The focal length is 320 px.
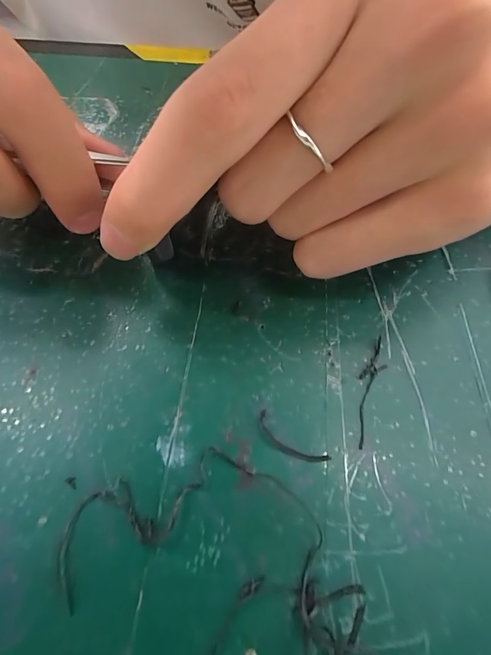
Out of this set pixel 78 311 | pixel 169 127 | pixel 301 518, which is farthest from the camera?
pixel 78 311

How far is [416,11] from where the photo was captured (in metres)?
0.05

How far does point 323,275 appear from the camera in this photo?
94 millimetres

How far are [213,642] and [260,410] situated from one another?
0.04 meters

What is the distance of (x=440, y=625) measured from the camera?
76mm

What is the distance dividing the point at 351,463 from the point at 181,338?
0.06 meters

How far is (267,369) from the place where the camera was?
97mm

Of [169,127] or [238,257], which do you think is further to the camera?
[238,257]

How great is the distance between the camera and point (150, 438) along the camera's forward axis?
89mm

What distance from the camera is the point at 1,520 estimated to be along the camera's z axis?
80 mm

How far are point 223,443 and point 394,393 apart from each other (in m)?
0.05

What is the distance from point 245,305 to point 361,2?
0.255 feet

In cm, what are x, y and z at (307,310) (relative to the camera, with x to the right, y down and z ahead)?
(2.0, -0.6, 10.5)

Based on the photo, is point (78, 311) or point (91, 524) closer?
point (91, 524)

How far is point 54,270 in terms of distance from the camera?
0.356 ft

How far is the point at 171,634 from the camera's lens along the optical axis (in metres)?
0.07

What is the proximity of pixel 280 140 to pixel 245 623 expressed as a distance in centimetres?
10.1

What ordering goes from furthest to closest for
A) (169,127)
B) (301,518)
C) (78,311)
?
(78,311), (301,518), (169,127)

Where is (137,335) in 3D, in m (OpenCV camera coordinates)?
(-0.034, 0.002, 0.101)

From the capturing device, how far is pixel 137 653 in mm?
72

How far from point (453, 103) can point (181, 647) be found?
120mm

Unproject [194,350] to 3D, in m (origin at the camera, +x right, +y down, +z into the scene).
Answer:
(-0.015, 0.006, 0.099)
